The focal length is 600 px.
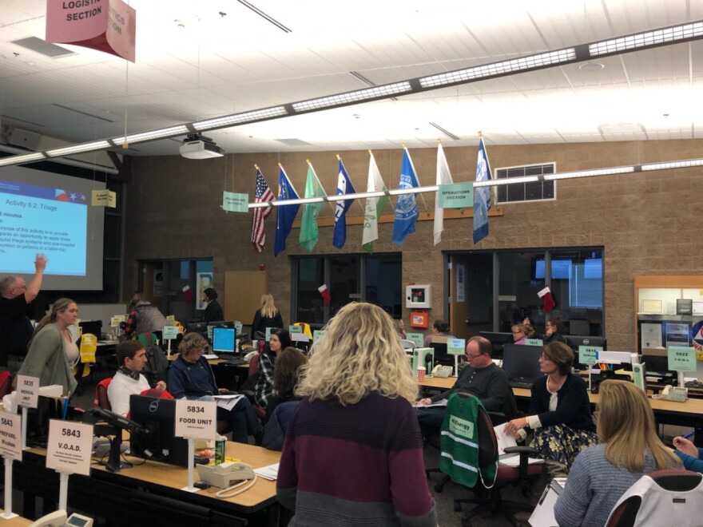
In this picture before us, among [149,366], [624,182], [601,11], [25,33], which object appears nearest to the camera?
[601,11]

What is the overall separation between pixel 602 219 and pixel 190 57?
22.0 ft

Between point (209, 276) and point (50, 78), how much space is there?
21.0 feet

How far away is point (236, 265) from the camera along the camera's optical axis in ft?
43.0

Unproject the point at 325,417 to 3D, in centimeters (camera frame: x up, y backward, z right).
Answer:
(-48, -188, -8)

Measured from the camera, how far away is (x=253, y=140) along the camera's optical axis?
1111 cm

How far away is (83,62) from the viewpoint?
7055mm

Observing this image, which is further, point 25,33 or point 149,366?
point 149,366

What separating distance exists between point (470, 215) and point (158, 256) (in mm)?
7635

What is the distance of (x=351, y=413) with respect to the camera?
185 cm

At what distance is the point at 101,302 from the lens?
14.1 metres

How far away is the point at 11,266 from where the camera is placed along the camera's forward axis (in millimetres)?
11367

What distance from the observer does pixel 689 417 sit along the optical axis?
514cm

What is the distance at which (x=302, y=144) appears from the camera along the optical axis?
10867 mm

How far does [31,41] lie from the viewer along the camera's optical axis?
646 cm

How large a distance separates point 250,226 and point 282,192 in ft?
8.27

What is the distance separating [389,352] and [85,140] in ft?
40.4

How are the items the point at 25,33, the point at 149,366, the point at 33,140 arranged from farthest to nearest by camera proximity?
the point at 33,140 > the point at 149,366 > the point at 25,33

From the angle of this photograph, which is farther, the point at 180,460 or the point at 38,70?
the point at 38,70

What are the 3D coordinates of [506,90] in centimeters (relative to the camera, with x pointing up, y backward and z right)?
(192, -666, 172)

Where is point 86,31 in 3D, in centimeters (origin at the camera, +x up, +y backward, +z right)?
(146, -378, -167)

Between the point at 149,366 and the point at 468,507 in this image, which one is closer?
the point at 468,507

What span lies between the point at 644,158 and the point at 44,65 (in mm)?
8426
